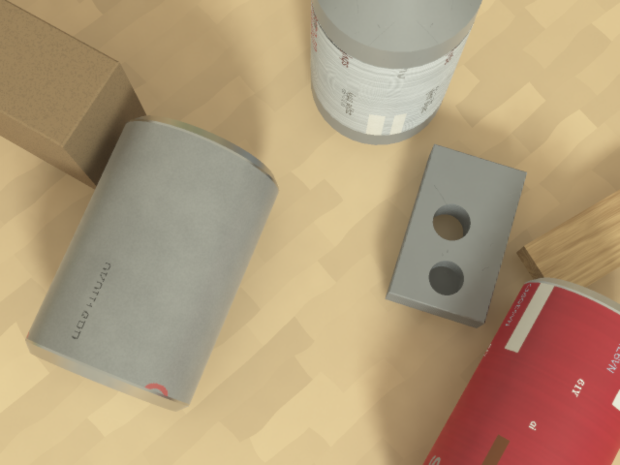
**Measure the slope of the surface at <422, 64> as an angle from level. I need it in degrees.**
89 deg.

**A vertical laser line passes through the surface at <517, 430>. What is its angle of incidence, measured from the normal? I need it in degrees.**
21 deg.

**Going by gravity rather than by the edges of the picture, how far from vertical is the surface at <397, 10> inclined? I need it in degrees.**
33 deg.

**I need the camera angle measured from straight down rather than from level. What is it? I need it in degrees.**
13 deg.

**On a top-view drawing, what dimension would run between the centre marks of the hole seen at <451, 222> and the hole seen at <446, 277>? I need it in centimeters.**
2.6 cm.

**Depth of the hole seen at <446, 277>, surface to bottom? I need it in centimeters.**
1.4 cm.

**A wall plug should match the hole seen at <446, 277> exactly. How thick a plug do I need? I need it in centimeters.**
1.6 cm.

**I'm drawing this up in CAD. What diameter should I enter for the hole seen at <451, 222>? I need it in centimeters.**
1.7 cm.

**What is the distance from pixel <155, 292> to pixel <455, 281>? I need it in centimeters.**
14.6 cm.

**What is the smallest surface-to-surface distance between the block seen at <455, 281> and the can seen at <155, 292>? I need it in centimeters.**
6.2 cm.

